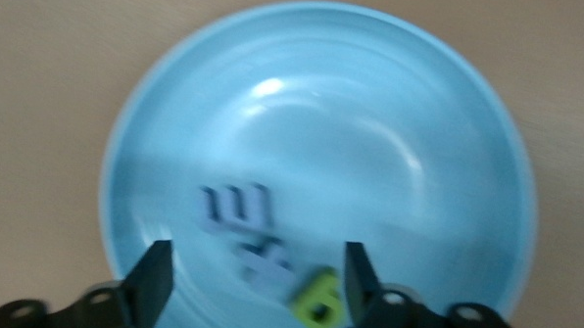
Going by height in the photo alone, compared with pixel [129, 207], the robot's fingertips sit lower.
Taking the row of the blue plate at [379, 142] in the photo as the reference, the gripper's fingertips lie below it.
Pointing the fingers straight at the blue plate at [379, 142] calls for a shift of 6 centimeters to the right and 5 centimeters up.
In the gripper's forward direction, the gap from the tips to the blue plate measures 3 centimeters.
